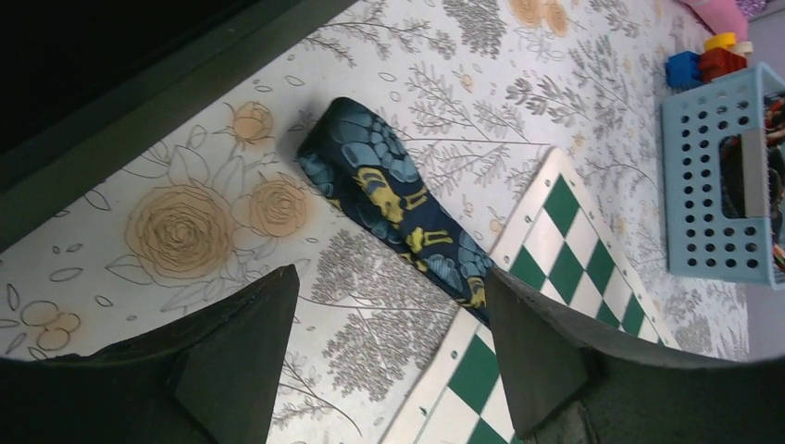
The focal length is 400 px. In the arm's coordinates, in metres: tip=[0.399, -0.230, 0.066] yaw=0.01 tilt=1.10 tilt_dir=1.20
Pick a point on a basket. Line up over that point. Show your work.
Basket: at (717, 244)
Going straight down, the gripper lands at: (323, 273)
Offset right in the picture ≈ 0.388 m
Offset up in the picture ≈ 0.026 m
Picture right, in the arm's axes = (cos(yaw), sin(yaw)) = (cos(0.01), sin(0.01)) = (1.000, 0.010)
Picture up, in the arm's axes = (-sin(yaw), cos(yaw)) = (-0.010, 1.000)
Move = offset right × picture right + offset up × picture up = 0.388 × (1.000, 0.010) + 0.026 × (-0.010, 1.000) = (0.388, 0.030) m
Target = tip + move = (0.399, -0.230) + (0.388, 0.030) = (0.787, -0.200) m
Distance to move = √(0.388² + 0.030²) = 0.389 m
Lined up already (within 0.02 m)? 0.389 ≥ 0.02, so no
